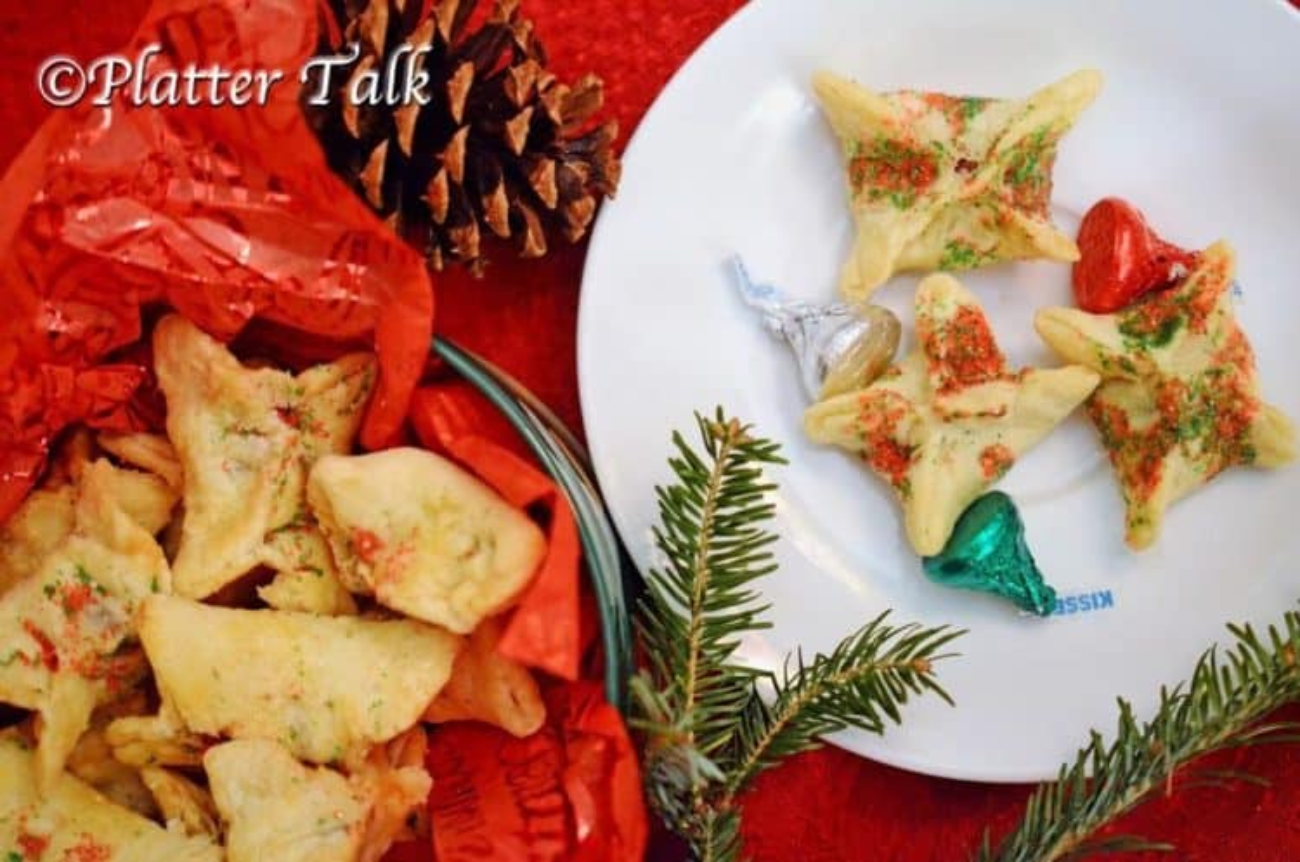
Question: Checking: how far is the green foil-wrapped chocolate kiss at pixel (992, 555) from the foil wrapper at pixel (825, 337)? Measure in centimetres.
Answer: 6.2 centimetres

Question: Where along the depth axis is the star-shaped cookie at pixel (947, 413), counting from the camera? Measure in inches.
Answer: 19.0 inches

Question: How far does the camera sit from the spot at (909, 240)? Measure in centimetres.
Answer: 48.5 centimetres

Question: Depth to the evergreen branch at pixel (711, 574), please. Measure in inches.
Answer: 16.8 inches

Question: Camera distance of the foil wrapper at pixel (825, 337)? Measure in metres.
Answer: 0.484 metres

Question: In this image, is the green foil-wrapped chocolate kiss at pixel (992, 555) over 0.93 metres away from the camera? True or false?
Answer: false

